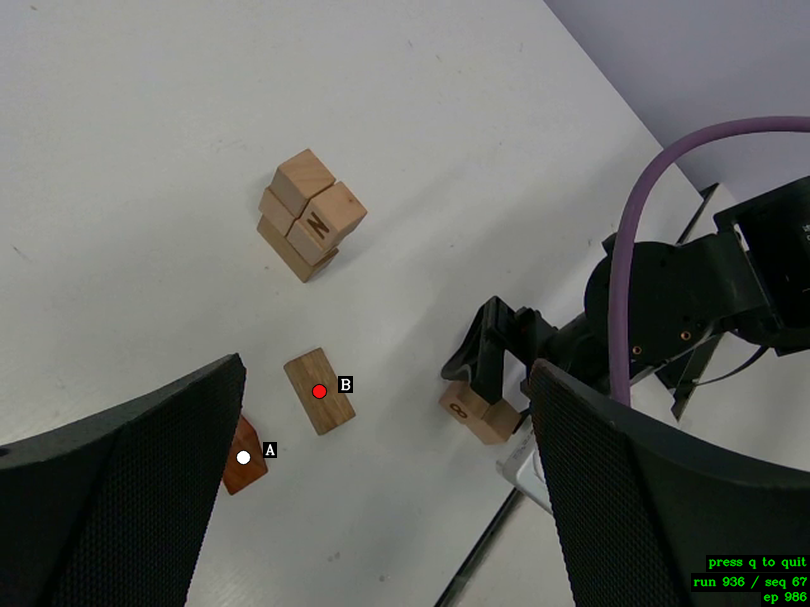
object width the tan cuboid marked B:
32 millimetres
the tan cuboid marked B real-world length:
59 millimetres
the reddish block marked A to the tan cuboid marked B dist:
71 millimetres
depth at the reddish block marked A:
328 millimetres
